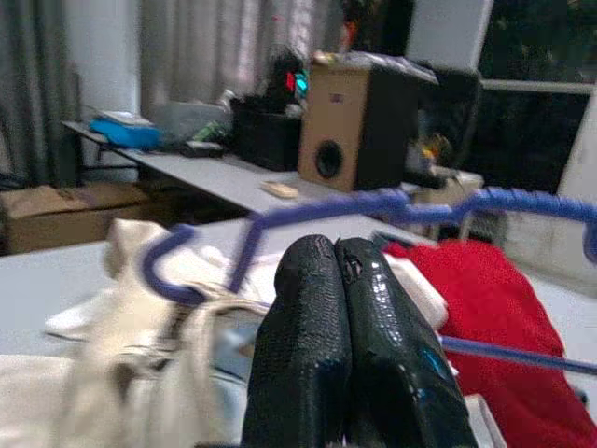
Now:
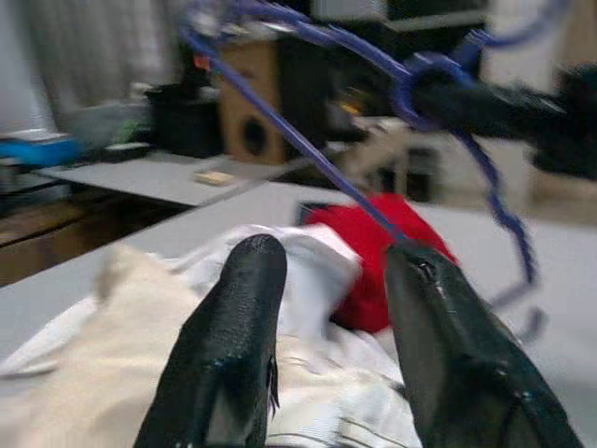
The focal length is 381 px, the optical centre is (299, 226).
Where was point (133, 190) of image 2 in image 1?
[202, 186]
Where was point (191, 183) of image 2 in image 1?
[258, 191]
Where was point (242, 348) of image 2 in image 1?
on the gripper
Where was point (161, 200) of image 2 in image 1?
[227, 201]
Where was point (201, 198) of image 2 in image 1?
[263, 206]
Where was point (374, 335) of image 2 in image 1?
hidden
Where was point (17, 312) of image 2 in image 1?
[75, 275]
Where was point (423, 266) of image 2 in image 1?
on the gripper
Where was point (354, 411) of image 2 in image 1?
out of view
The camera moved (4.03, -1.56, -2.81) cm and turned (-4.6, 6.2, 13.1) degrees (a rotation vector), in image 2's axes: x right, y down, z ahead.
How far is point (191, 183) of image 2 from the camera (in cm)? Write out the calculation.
In image 1: (258, 191)
Lens distortion: small
Without the rotation = (258, 191) rotated by (4.6, -6.2, -13.1) degrees = (205, 174)
Shift in x = 205 − 191 = 14 px
Pixels from centre = 205 − 299 = -94 px
Depth = (focal length × move right − pixels from centre × move ahead) ÷ shift = (381 × 4.03 − (-94) × (-2.81)) ÷ 14 = (1535.43 − 264.14) ÷ 14 = 1271.29 ÷ 14 = 90.8 cm
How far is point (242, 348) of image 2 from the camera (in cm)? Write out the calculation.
In image 1: it moves with the camera, so can't triangulate
Estimated depth ≈ 6.1 cm
